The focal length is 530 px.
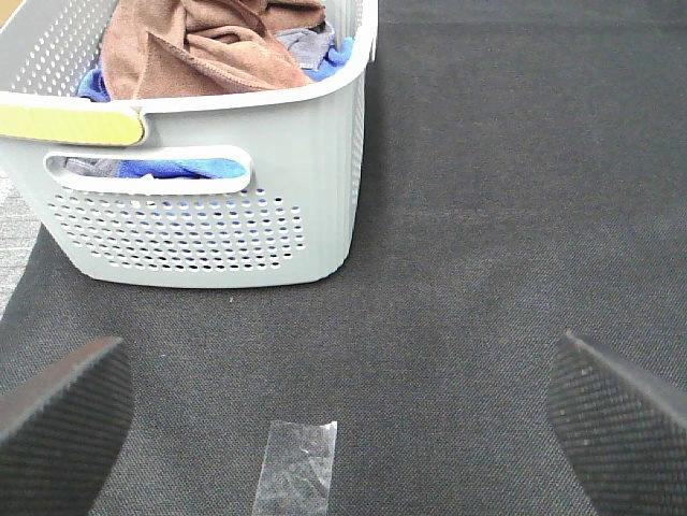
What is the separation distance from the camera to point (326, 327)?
1.308 ft

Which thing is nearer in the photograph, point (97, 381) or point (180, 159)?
point (97, 381)

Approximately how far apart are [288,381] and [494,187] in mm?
259

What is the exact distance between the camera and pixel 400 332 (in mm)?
395

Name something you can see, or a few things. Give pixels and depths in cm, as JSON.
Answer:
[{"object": "reddish-brown towel", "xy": [205, 48], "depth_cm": 48.2}, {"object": "grey perforated laundry basket", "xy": [216, 226], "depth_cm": 35.2}]

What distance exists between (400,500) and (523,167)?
12.61 inches

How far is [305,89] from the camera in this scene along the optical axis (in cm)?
27.6

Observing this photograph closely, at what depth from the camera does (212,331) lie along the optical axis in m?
0.398

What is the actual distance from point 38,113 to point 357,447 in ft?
0.879

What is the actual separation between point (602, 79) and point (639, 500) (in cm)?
59.9

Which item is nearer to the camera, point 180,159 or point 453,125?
point 180,159

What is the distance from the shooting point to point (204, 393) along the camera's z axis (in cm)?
36.8

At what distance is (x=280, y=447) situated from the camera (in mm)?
343

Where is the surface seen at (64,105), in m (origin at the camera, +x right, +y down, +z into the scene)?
(-0.140, -0.065, 0.271)

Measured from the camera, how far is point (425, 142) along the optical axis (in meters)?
0.532

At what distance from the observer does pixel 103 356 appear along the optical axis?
0.106 m

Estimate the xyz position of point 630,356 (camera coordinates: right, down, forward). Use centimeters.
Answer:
(20.5, 8.6, 37.9)

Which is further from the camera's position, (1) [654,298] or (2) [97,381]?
(1) [654,298]
